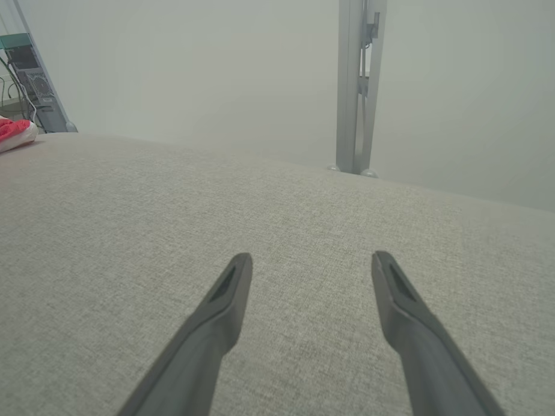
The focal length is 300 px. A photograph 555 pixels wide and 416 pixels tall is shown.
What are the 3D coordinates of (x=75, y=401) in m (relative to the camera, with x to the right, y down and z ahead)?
(-0.084, 0.080, 0.122)

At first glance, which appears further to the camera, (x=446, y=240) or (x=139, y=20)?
(x=139, y=20)

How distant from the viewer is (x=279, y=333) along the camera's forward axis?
13.9cm

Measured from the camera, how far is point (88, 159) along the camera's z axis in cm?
38.5

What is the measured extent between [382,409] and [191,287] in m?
0.116

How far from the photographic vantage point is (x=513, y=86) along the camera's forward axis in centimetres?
41.3

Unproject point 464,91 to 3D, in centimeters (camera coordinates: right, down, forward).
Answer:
(29.1, -18.3, 45.3)

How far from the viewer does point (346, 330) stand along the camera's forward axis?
137mm

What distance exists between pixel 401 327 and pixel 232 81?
2.223 feet

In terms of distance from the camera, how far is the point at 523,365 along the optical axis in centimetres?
11.5

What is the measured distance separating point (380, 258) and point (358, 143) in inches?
21.02

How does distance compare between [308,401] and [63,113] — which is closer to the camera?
[308,401]

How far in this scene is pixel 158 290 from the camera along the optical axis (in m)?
0.172

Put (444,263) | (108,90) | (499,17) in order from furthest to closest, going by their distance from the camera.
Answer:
1. (108,90)
2. (499,17)
3. (444,263)

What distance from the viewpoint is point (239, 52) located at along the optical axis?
2.055 feet

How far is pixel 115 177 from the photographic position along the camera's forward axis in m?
0.322

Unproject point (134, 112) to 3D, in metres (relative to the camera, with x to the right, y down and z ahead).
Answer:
(-0.397, -0.265, 0.895)

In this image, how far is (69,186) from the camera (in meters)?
0.311

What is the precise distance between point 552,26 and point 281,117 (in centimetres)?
45.5

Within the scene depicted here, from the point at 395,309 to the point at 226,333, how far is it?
4.6 centimetres

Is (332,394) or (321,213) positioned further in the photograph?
(321,213)

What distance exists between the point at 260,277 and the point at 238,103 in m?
0.585

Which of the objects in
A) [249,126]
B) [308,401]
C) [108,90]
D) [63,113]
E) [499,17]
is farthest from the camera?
[63,113]
